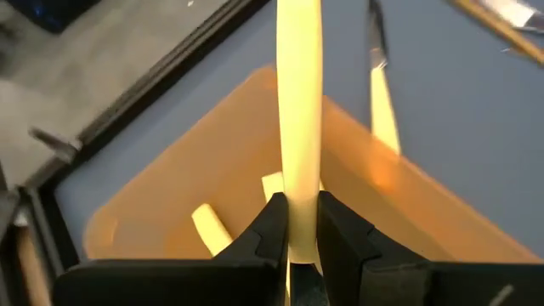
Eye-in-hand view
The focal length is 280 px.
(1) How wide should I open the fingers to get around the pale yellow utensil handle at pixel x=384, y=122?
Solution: 17 millimetres
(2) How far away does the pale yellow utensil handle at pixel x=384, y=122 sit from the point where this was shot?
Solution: 222 millimetres
